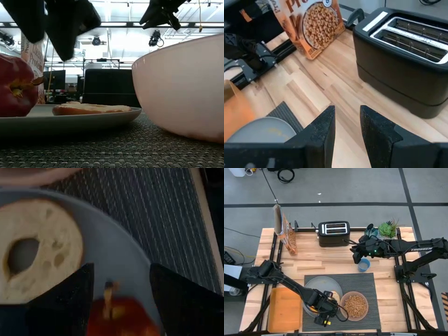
Q: State the distance between the gripper fingertips and the bagel at (17, 252). Tell me briefly.
A: 102 mm from the fingertips.
Q: how far left-right is the red apple at (118, 319) relative to the hand
Tell me briefly.
A: Probably 2 mm left.
Q: What's the forward offset of the red apple at (118, 319) from the fingertips along the tool axis? Tell me briefly.
A: 21 mm from the fingertips.
Q: Which vertical adjustment, up or down in the camera picture, aims the jaws straight at the red apple at (118, 319)? Tell me briefly.
A: Move down in the image.
